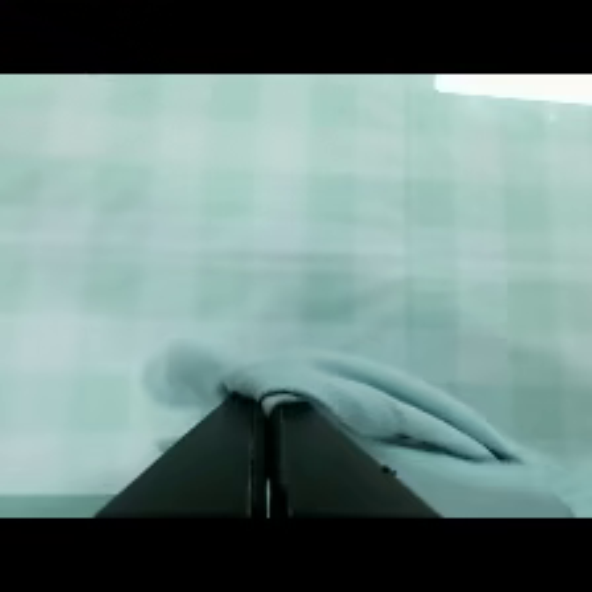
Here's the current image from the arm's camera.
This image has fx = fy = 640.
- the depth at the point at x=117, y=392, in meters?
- Roughly 0.426 meters from the viewpoint.
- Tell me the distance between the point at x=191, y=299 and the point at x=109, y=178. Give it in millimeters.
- About 109 millimeters.
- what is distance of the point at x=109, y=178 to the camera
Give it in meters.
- Roughly 0.463 meters.
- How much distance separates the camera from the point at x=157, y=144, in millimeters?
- I'd say 473 millimeters.
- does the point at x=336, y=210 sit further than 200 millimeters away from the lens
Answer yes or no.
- yes
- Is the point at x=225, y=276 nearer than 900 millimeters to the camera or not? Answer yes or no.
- yes
